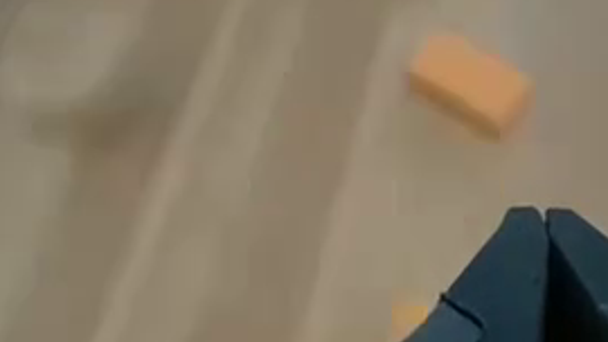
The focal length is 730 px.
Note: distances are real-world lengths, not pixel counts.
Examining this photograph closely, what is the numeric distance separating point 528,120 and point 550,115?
12mm

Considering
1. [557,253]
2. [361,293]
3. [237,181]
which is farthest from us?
[237,181]

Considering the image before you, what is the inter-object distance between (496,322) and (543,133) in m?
0.31

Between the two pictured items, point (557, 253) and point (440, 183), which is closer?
point (557, 253)

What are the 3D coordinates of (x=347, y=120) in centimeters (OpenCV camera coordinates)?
(2.4, -2.7, 38.9)

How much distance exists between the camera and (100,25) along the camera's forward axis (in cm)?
44.5

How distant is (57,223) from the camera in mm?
395

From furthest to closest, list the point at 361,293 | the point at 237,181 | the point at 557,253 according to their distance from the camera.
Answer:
1. the point at 237,181
2. the point at 361,293
3. the point at 557,253

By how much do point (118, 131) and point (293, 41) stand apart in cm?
10.3

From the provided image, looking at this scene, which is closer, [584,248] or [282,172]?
[584,248]

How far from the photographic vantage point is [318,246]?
362 mm

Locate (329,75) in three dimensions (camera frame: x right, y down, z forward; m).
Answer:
(0.015, -0.052, 0.403)

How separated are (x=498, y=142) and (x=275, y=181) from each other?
11.5 centimetres

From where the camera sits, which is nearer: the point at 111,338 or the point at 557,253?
the point at 557,253

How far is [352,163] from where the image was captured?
1.240 feet

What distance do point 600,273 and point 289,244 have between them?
0.950ft

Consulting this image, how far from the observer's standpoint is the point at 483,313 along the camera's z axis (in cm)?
7.2

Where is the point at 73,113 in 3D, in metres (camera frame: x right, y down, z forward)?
(-0.119, -0.031, 0.423)

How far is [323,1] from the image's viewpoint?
426 millimetres

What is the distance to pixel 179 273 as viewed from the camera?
14.60 inches

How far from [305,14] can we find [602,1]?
172mm

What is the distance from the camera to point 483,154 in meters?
0.36

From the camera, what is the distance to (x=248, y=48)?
1.381 feet
